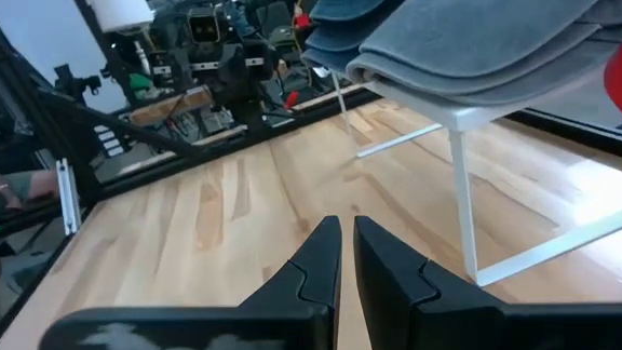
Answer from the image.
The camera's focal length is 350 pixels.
### I need to know which is nearer the camera, the spot at pixel (402, 78) or the spot at pixel (377, 9).
A: the spot at pixel (402, 78)
B: the spot at pixel (377, 9)
A: the spot at pixel (402, 78)

### What depth does the camera see the spot at pixel (267, 120) at?
A: 125 in
B: 63 in
C: 31 in
C: 31 in

### Distance of the spot at pixel (267, 120) relative to the spot at pixel (531, 328)?
A: 105 in
B: 31 in
C: 57 in
B: 31 in

### Is the spot at pixel (103, 76) more remote from the camera than the spot at pixel (531, 328)?
A: Yes
B: No
A: Yes

### By how much does the camera's distance to the spot at pixel (334, 128) exceed its distance to the spot at pixel (563, 1)?
A: 40 in
B: 21 in
C: 77 in
B: 21 in

